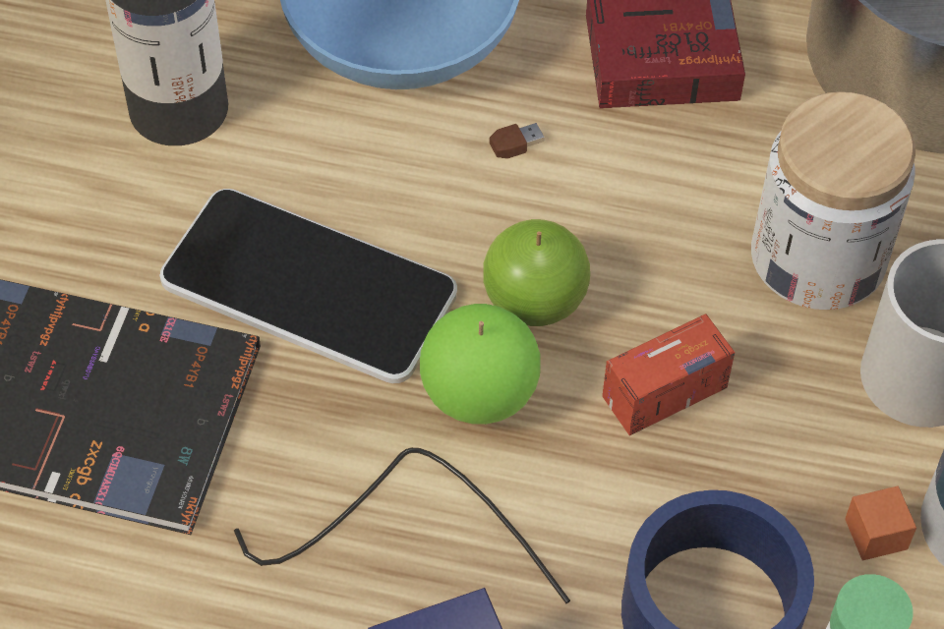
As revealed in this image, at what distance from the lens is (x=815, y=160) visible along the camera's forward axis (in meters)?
1.085

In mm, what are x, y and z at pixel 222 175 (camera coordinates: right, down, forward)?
(-147, -82, 1212)

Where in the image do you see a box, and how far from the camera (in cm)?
[668,373], 109.4 cm

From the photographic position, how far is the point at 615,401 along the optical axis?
3.652 ft

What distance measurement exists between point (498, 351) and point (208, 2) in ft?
0.860

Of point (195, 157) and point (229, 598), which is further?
point (195, 157)

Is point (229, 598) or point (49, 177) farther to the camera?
point (49, 177)

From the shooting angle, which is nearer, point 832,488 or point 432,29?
point 832,488

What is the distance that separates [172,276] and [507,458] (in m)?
0.219

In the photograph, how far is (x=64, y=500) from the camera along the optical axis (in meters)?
1.088

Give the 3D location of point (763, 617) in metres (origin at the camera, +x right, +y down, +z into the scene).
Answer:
(0.150, 0.156, 1.058)

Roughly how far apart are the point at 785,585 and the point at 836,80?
1.107 feet

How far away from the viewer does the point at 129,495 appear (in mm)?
1080

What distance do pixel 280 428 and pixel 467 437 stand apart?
0.333ft

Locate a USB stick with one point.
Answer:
(514,140)

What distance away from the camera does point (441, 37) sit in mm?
1267

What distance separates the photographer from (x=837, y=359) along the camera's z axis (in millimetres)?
1145

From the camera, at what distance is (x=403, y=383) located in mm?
1133

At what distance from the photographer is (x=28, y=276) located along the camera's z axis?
1.170 m
